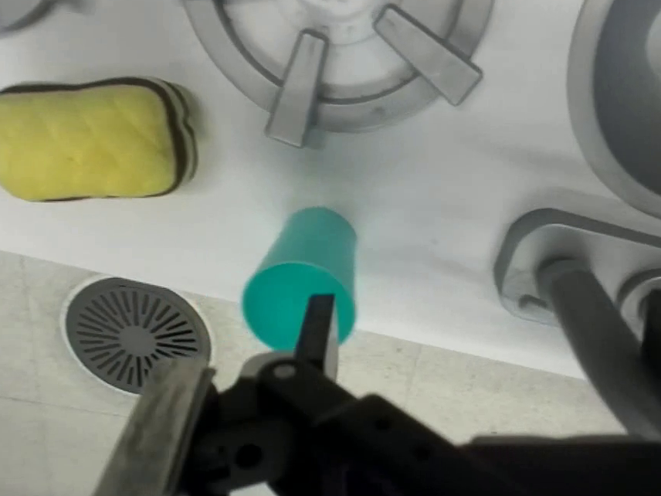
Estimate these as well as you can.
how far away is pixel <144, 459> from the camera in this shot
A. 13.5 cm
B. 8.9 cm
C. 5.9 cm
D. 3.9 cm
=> B
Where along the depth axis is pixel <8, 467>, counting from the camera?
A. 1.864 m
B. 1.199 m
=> B
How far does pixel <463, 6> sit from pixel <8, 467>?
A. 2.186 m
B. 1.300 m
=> B
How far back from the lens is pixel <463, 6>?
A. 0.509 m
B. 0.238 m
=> B
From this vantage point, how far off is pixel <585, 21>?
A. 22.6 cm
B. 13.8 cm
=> A
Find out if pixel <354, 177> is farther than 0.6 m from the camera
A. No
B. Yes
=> A
